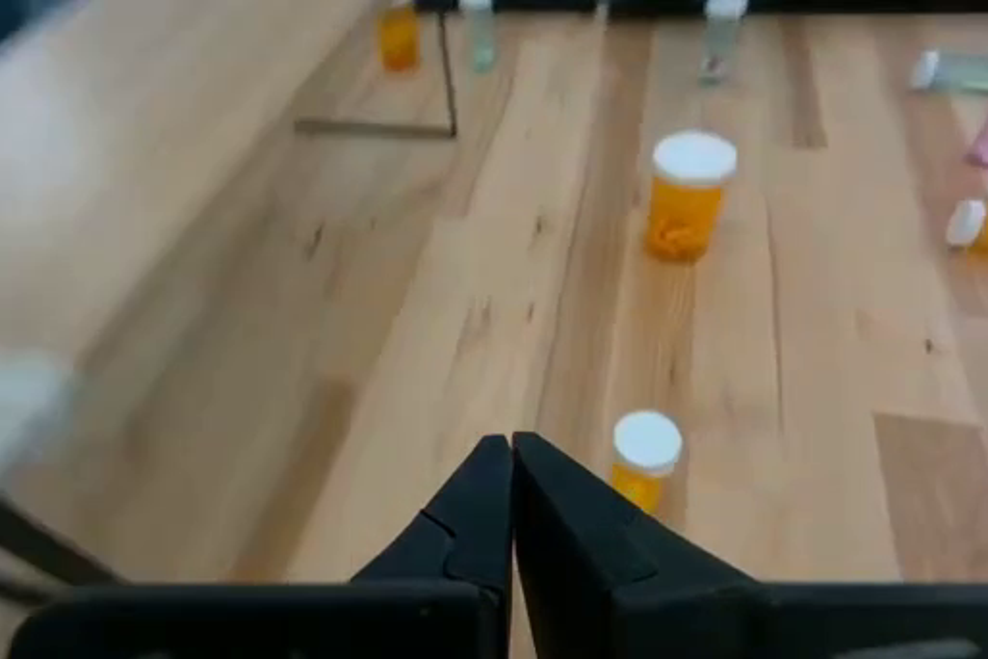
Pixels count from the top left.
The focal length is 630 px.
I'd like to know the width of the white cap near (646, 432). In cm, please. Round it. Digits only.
3
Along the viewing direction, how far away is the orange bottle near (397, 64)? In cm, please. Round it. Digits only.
59
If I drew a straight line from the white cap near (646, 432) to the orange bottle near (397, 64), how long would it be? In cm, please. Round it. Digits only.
47
